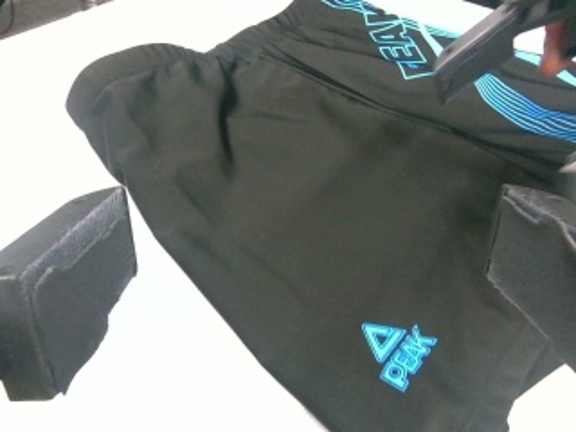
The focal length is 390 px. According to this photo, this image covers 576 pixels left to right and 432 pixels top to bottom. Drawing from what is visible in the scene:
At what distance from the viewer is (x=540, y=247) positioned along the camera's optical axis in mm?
75

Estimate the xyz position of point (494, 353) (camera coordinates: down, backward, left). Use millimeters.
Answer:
(65, -185, -97)

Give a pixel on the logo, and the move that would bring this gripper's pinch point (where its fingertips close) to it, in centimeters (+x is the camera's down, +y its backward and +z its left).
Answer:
(398, 355), offset (6.3, -7.0, -4.3)

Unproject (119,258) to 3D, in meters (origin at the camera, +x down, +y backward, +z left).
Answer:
(0.009, -0.085, 0.037)

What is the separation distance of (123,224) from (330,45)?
332mm

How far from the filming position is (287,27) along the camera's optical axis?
387 millimetres

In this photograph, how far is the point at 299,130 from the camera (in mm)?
281

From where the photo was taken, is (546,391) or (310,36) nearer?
(546,391)

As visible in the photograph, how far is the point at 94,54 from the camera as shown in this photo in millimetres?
346

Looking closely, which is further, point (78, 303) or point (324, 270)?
point (324, 270)

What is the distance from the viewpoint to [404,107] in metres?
0.31

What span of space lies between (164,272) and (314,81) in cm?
19.4

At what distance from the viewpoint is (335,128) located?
282mm

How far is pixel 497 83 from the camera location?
1.112ft

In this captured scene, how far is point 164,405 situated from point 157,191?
0.382ft

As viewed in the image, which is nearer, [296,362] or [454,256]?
[296,362]

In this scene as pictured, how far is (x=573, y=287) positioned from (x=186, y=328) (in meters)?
0.17

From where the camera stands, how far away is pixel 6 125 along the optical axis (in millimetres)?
279
